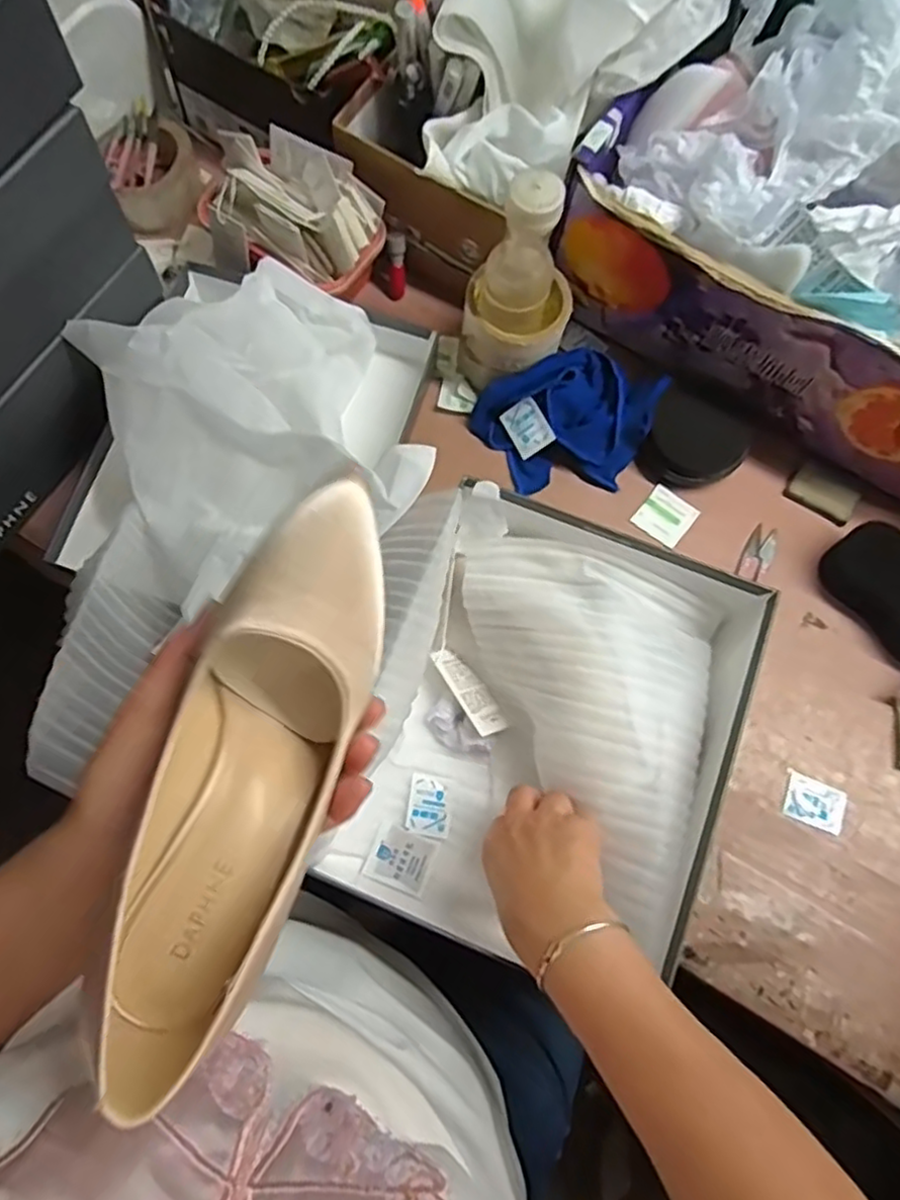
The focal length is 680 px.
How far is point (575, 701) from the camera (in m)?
0.449
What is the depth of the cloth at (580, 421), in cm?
60.1
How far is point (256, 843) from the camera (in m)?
0.233
